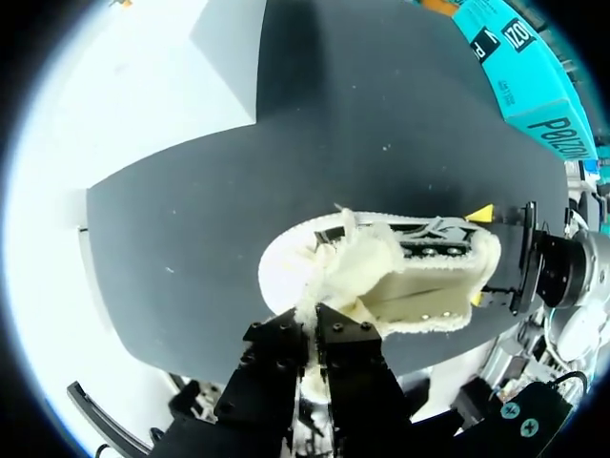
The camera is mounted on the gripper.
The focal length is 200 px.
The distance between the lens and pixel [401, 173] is 192 millimeters.
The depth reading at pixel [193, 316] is 221 millimeters.
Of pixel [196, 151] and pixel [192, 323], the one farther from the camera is pixel [192, 323].
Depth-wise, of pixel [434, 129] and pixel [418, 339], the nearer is pixel [434, 129].
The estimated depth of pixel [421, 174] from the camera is 192 millimeters.
